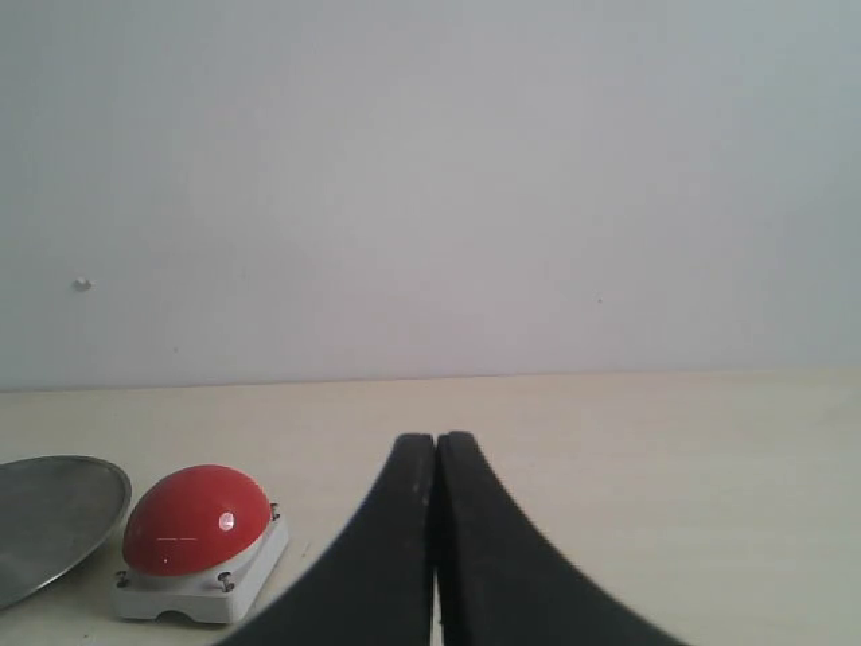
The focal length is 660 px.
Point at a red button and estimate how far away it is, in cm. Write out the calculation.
Location: (197, 532)
Endpoints: (124, 533), (277, 561)
Size in the image = √((277 − 124)² + (561 − 533)²) = 156 px
True size ≈ 9.5 cm
Distance = focal length × true size ÷ size in the image = 660 × 9.5 ÷ 156 = 40.2 cm
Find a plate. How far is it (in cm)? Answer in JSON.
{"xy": [54, 518], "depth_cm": 51.0}
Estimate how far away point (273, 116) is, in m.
0.630
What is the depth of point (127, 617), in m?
0.405
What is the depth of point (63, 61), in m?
0.624
